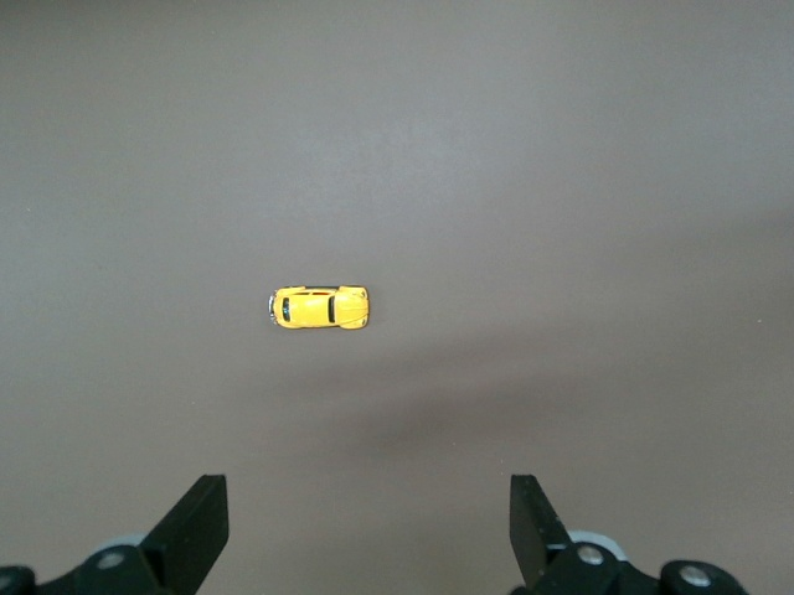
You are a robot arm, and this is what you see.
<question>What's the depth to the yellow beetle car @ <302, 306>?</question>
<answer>51.8 cm.</answer>
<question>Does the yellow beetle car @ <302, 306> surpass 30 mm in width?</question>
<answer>Yes.</answer>
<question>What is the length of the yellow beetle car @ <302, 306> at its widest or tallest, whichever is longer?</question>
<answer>10.9 cm.</answer>
